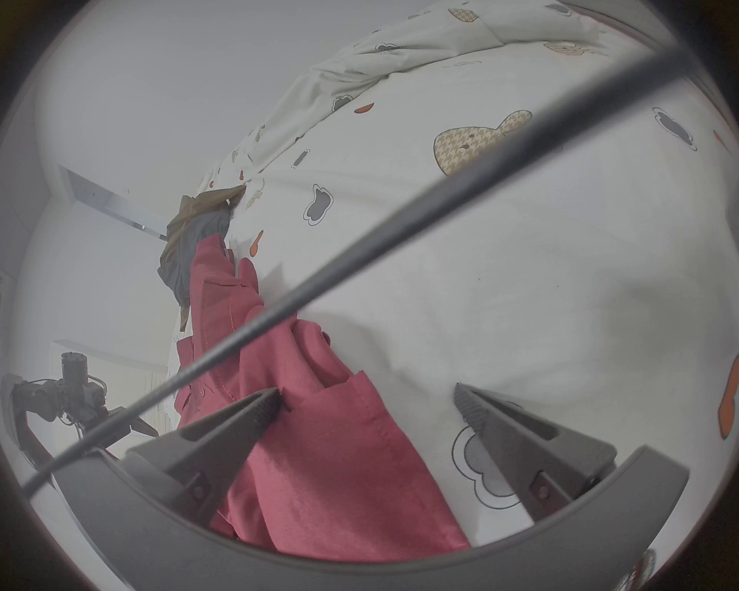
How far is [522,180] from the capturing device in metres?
0.080

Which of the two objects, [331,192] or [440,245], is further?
[331,192]

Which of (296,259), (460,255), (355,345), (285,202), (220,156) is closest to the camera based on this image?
(460,255)

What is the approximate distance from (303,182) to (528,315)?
273mm

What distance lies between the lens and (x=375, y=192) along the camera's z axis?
0.141 metres

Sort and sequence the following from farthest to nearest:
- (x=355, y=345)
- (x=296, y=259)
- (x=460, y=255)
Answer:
1. (x=296, y=259)
2. (x=355, y=345)
3. (x=460, y=255)

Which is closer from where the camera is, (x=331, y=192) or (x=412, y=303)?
(x=412, y=303)

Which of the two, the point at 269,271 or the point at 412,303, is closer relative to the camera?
the point at 412,303

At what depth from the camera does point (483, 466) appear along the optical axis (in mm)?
57

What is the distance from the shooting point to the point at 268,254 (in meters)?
0.225

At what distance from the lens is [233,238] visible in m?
0.386

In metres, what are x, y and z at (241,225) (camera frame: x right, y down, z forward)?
(-0.276, -0.153, 0.375)

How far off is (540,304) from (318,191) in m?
0.213

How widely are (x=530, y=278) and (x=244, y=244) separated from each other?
37.9cm

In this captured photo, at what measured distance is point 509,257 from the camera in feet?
0.252

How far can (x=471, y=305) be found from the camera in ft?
0.269

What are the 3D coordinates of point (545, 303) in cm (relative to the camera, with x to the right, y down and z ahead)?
(7.1, 0.3, 6.3)

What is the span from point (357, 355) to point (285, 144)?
53.9 cm

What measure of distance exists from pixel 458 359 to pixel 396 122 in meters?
0.216

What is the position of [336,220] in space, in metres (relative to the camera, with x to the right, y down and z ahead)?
(-0.026, -0.063, 0.159)

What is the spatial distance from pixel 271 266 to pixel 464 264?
0.195 m

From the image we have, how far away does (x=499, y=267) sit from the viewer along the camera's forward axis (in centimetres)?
7.8

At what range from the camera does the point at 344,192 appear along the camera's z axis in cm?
16.6
